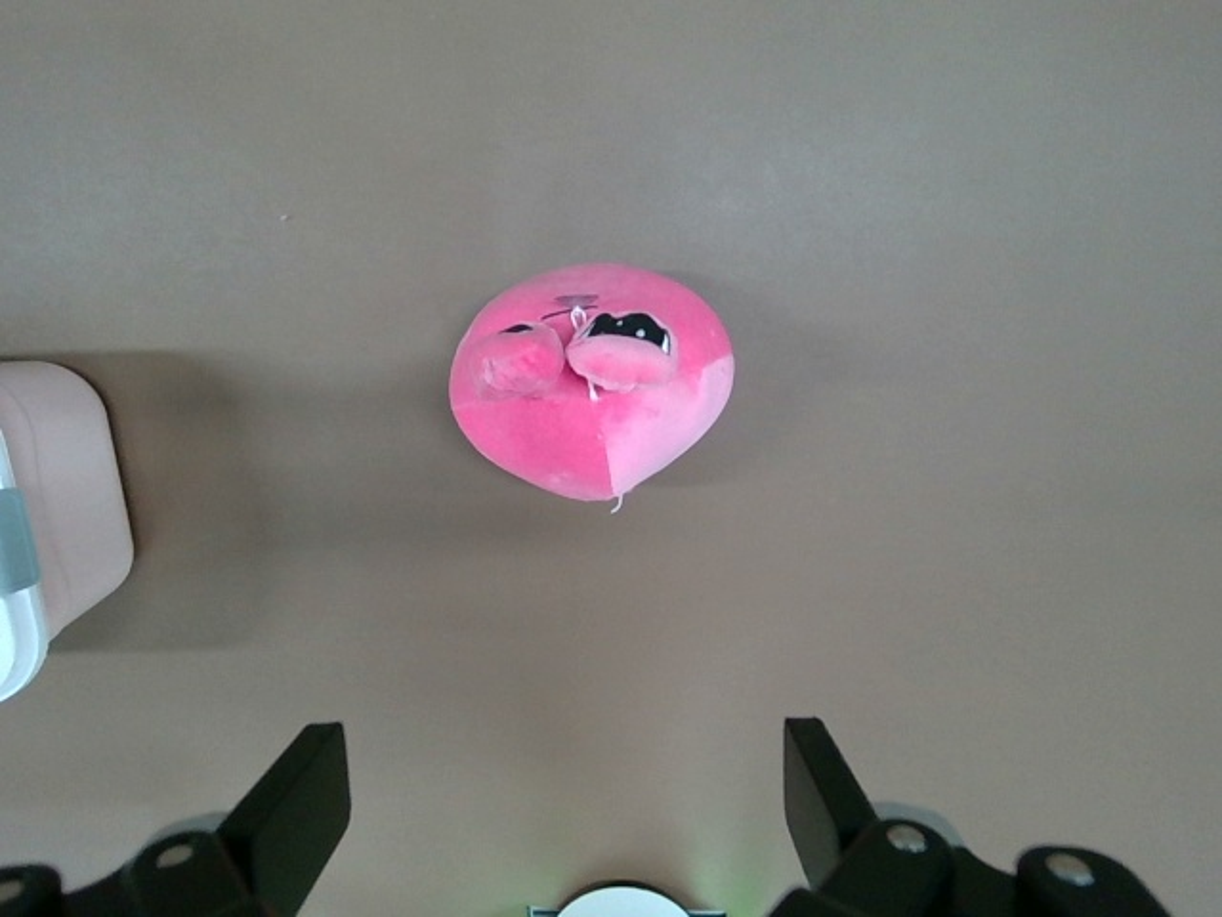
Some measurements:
Prompt: Do you know how wide the plush is? Round it.
Response: Roughly 0.16 m

Prompt: Camera-to-lid located at (x=23, y=625) range? Round it.
Response: Roughly 0.47 m

